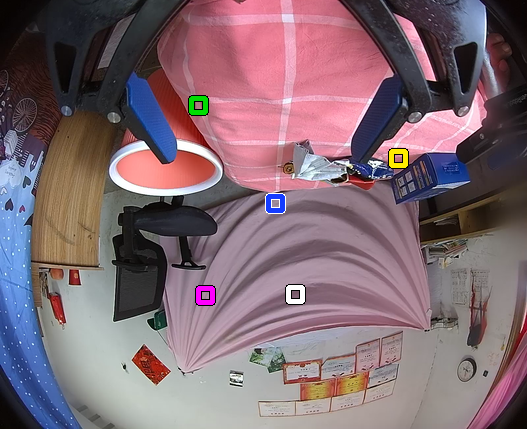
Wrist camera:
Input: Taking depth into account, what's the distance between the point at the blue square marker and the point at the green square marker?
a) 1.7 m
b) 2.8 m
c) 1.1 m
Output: c) 1.1 m
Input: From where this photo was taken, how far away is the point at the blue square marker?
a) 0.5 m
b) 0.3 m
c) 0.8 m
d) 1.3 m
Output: d) 1.3 m
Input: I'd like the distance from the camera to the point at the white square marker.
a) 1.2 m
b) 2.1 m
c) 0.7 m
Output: a) 1.2 m
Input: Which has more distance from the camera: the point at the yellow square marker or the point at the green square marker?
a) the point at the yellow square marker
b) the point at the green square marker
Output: a) the point at the yellow square marker
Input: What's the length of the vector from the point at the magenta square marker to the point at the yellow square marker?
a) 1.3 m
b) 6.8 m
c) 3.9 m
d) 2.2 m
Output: a) 1.3 m
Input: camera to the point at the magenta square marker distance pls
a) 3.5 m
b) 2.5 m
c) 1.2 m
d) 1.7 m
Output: c) 1.2 m
